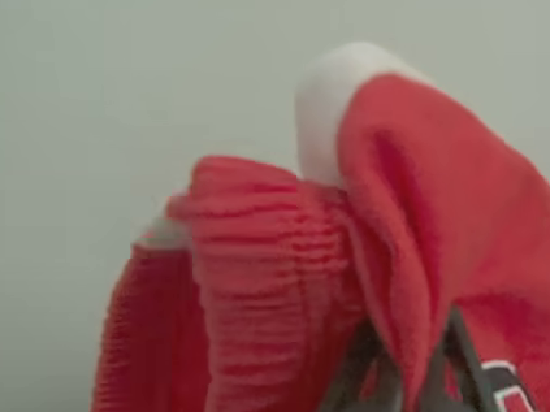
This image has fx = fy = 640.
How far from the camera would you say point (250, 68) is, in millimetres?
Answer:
334
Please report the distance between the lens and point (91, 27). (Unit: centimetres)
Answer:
30.1
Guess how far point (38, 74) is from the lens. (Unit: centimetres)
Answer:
30.3
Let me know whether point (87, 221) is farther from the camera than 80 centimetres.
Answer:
nope
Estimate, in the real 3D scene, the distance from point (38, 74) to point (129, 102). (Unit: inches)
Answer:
1.5
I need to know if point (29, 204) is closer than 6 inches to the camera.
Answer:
nope
